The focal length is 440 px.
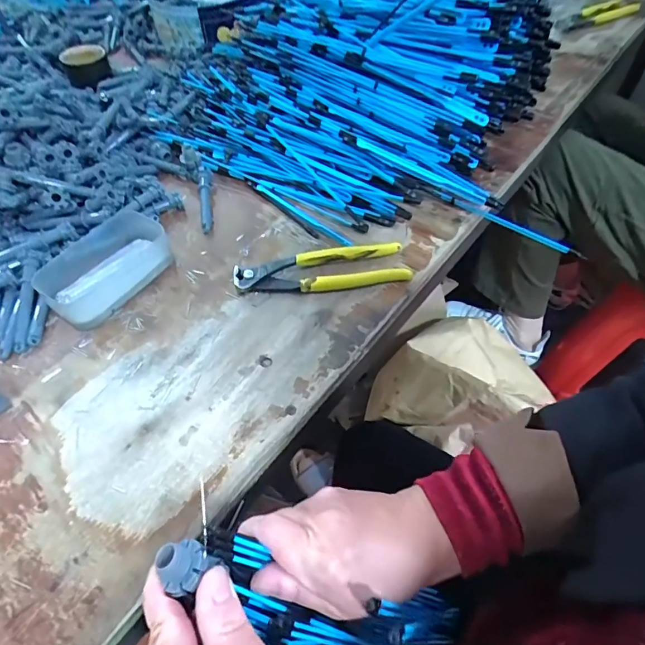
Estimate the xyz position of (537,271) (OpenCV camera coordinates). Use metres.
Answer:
(0.419, -0.100, 0.858)

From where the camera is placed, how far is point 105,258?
1.502 ft

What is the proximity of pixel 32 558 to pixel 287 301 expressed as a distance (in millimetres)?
266

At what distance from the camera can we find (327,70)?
501 millimetres

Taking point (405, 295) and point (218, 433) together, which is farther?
point (405, 295)

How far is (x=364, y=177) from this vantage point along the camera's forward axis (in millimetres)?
480

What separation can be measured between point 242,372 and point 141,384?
0.274 feet

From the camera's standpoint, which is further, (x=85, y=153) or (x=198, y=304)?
(x=85, y=153)

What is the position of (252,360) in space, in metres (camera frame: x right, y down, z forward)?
(-0.060, 0.033, 0.374)

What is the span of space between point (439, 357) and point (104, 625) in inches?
25.00

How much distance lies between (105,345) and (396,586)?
0.30 meters

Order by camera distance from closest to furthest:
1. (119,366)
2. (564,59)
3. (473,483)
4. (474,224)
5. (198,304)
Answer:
(473,483) < (119,366) < (198,304) < (474,224) < (564,59)

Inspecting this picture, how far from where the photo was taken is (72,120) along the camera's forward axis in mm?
536

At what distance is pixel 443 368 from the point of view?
0.70m

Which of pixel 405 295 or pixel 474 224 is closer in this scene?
pixel 405 295

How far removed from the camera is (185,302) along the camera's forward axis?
1.359 ft

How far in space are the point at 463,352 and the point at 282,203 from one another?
47.5cm

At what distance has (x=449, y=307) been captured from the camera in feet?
3.55

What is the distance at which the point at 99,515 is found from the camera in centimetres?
30.0

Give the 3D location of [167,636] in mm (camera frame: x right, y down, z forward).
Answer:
(-68, 138, 193)

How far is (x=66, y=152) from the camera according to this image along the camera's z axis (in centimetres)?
46.9

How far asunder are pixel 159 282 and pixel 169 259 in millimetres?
28

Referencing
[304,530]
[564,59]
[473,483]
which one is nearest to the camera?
[304,530]
